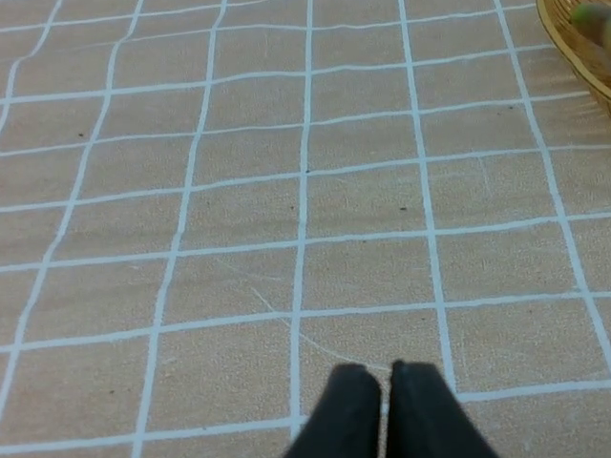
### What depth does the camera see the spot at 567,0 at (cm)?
36.1

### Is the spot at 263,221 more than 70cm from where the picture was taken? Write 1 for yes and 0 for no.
0

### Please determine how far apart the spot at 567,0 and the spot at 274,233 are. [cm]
16.4

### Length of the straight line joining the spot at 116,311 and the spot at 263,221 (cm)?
6.2

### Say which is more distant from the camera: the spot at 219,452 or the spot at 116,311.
spot at 116,311

